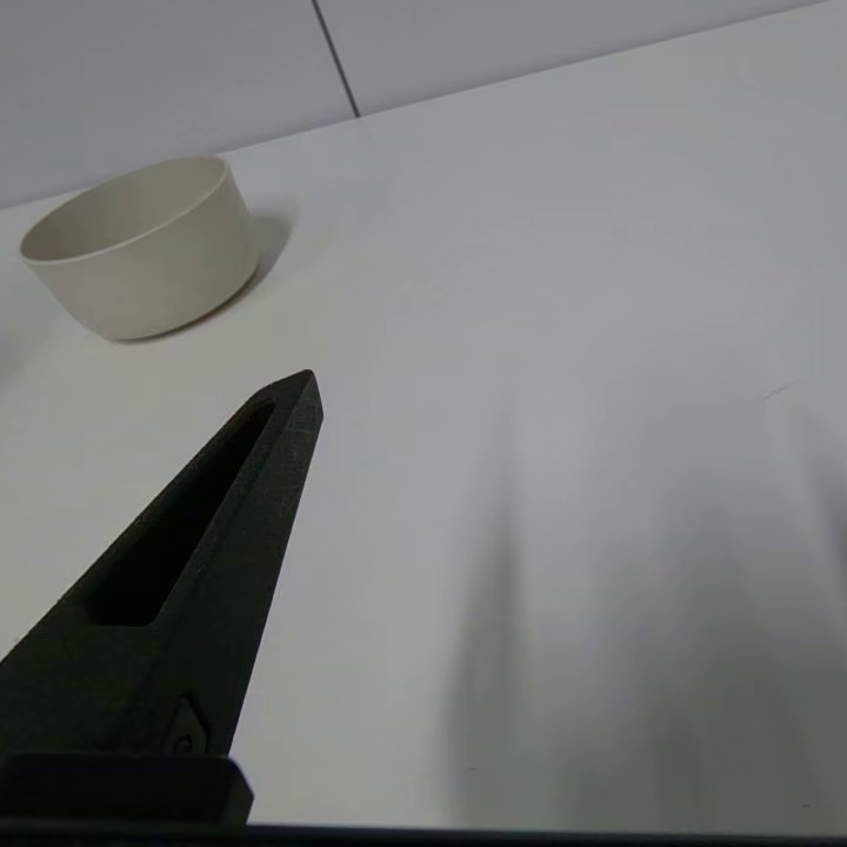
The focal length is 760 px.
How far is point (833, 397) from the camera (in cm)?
27.7
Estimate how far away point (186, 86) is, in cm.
57.7
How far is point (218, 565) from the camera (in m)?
0.09
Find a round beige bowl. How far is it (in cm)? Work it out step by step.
Location: (141, 251)
Edges: (53, 292), (246, 209)
Span in pixels = sqrt((246 - 53)^2 + (292 - 209)^2) = 210 px
Physical span ≈ 10.2 cm
Depth = focal length * physical span / span in pixels = 760 * 10.2 / 210 = 36.9 cm
